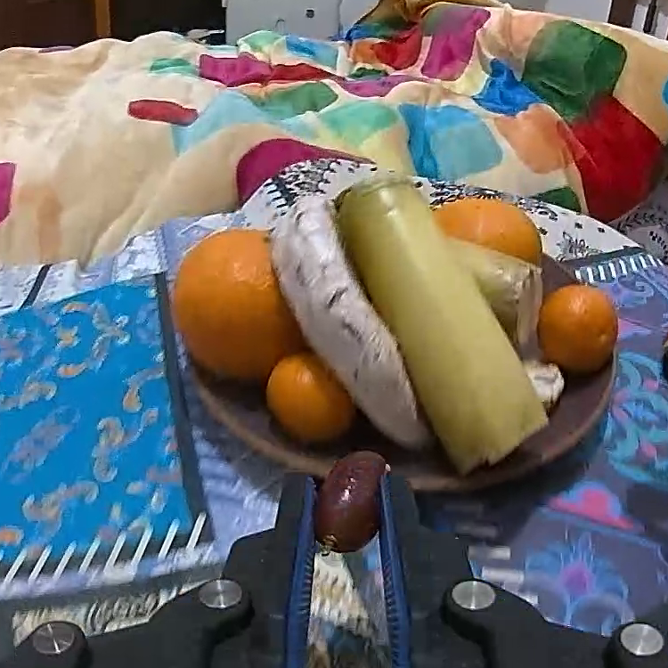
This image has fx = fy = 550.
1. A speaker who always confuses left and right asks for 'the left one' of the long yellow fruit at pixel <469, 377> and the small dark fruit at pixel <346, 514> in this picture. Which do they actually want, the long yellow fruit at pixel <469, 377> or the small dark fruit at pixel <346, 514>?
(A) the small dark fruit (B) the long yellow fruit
B
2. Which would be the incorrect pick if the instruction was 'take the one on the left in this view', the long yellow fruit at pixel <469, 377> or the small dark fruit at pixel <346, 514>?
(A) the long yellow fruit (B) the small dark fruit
A
